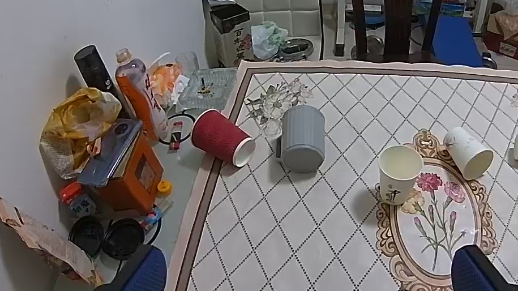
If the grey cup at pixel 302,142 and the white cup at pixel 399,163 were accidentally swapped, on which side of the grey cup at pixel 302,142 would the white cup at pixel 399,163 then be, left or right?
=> Left
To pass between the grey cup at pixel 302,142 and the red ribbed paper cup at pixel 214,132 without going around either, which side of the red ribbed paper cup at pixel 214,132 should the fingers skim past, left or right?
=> Right
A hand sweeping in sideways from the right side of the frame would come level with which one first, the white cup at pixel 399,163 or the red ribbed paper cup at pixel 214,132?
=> The white cup
